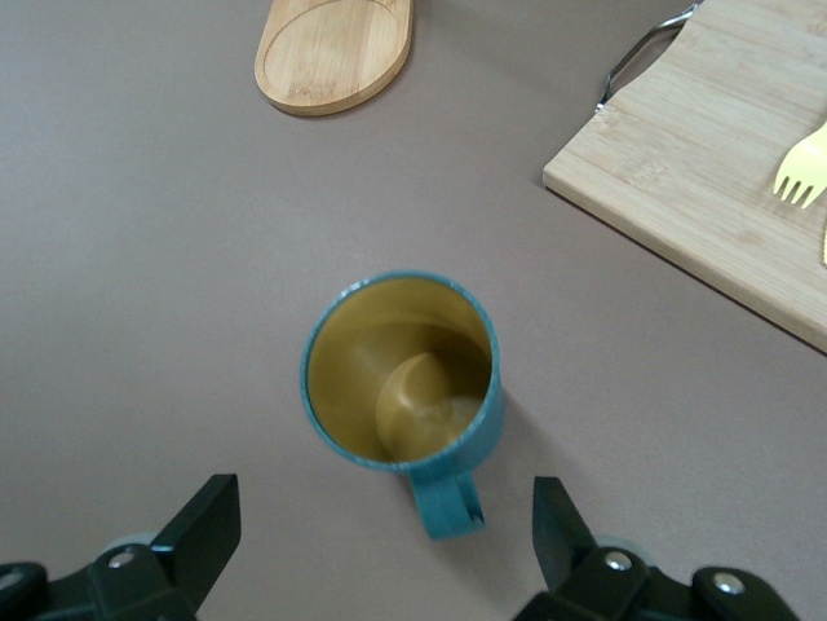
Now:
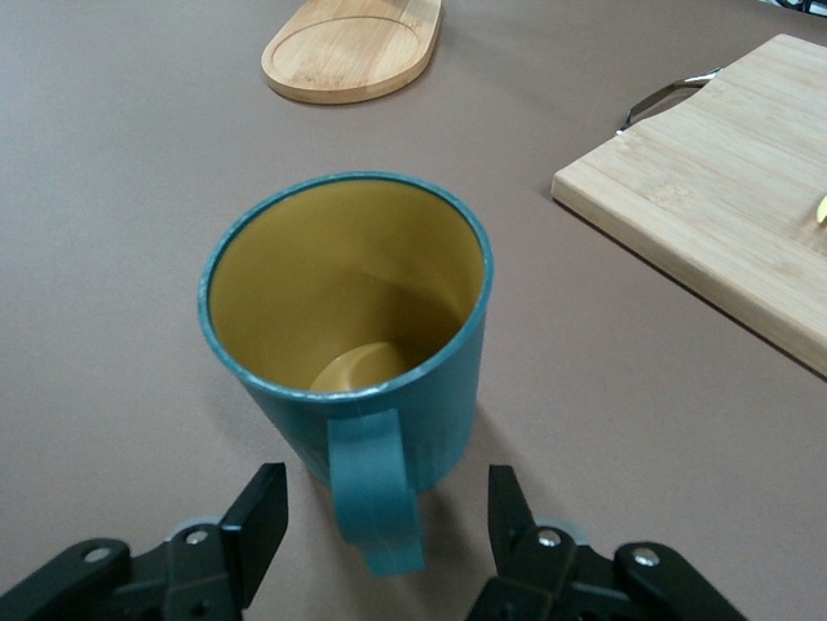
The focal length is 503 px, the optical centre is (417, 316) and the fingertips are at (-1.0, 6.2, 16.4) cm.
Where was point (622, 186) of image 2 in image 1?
[604, 173]
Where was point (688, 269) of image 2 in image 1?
[665, 248]
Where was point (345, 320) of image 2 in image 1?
[393, 349]
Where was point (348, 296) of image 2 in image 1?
[393, 336]
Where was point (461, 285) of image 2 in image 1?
[475, 325]
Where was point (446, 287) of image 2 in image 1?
[464, 322]
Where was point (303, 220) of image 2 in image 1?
[354, 311]
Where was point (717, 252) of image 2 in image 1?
[689, 230]
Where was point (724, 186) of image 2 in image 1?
[696, 156]
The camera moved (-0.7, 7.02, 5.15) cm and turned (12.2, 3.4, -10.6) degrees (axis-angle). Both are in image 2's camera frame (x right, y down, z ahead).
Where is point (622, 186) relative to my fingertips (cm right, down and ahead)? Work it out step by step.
In image 1: (604, 173)
Lens distortion: small
Without the rotation = (604, 173) rotated by (-12.2, -3.4, 10.6) degrees = (578, 317)
Shift in y = 317 − 186 = 131 px
Pixels from centre = 317 − 316 = 1 px
Depth = (focal length × move down − pixels from centre × move ahead) / shift = (503 × 7.02 − 1 × 5.15) / 131 = (3531.06 − 5.15) / 131 = 3525.91 / 131 = 26.9 cm
Right of the camera = (x − centre x) × depth / focal length = (622 − 417) × 26.9 / 503 = 11.0 cm
Down from the camera = (y − centre y) × depth / focal length = (186 − 316) × 26.9 / 503 = -7.0 cm
Offset = (right, down, depth) − fingertips = (11.0, -7.0, 26.9) − (-1.0, 6.2, 16.4) = (12.0, -13.2, 10.5) cm
Between the fingers? no
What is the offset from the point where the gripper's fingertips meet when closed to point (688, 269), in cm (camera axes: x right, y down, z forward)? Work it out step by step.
In image 1: (665, 248)
Lens distortion: small
Without the rotation = (665, 248) rotated by (-12.2, -3.4, 10.6) degrees = (628, 398)
Shift in y = 398 − 269 = 129 px
Pixels from centre = 398 − 316 = 82 px
Depth = (focal length × move down − pixels from centre × move ahead) / shift = (503 × 7.02 − 82 × 5.15) / 129 = (3531.06 − 422.3) / 129 = 3108.76 / 129 = 24.1 cm
Right of the camera = (x − centre x) × depth / focal length = (688 − 417) × 24.1 / 503 = 13.0 cm
Down from the camera = (y − centre y) × depth / focal length = (269 − 316) × 24.1 / 503 = -2.3 cm
Offset = (right, down, depth) − fingertips = (13.0, -2.3, 24.1) − (-1.0, 6.2, 16.4) = (14.0, -8.5, 7.7) cm
Between the fingers? no
